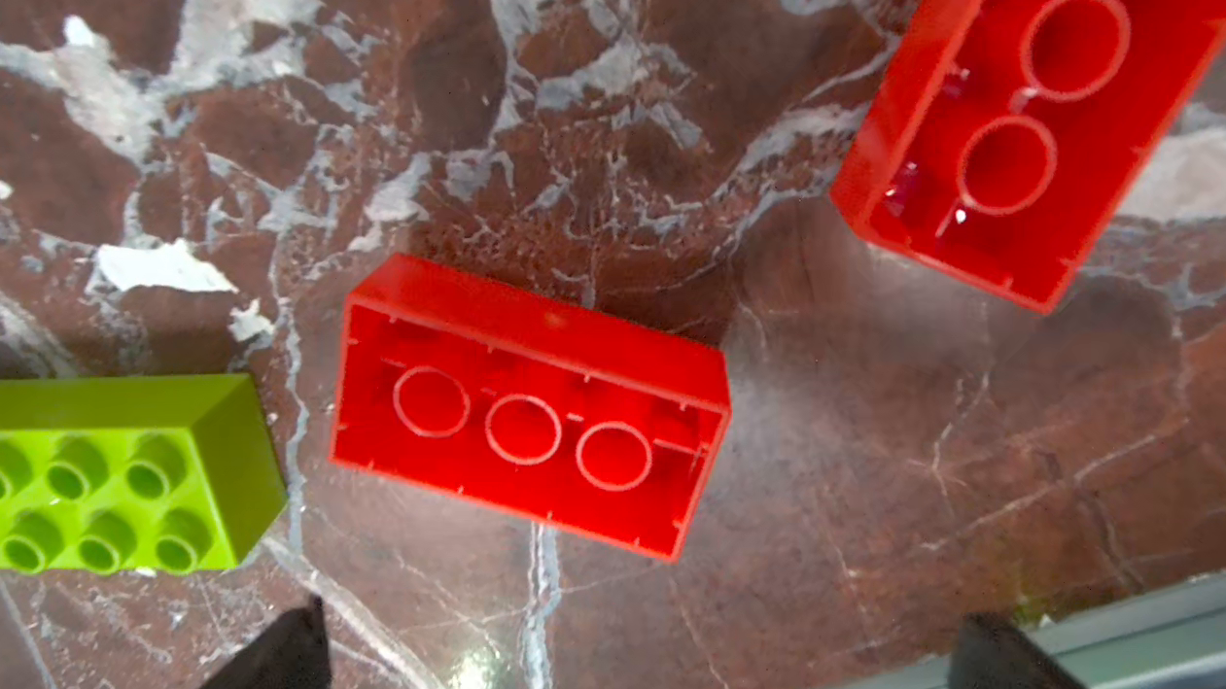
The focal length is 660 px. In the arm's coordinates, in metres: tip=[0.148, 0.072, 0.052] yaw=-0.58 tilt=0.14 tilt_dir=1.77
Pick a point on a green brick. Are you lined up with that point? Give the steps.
Green brick: pixel (126, 470)
Going straight down, the gripper lands at: (638, 514)
Error right in the picture ≈ -0.094 m
Error up in the picture ≈ 0.007 m
Picture right, in the arm's axes = (cos(yaw), sin(yaw)) = (cos(-0.58), sin(-0.58)) = (0.836, -0.548)
Picture up, in the arm's axes = (-sin(yaw), cos(yaw)) = (0.548, 0.836)
Move = error right × picture right + error up × picture up = -0.094 × (0.836, -0.548) + 0.007 × (0.548, 0.836) = (-0.075, 0.057) m
New position = tip + move = (0.148, 0.072) + (-0.075, 0.057) = (0.073, 0.129) m
Length of the move = √((-0.075)² + 0.057²) = 0.094 m
Lined up (within 0.02 m)? 0.094 ≥ 0.02, so no
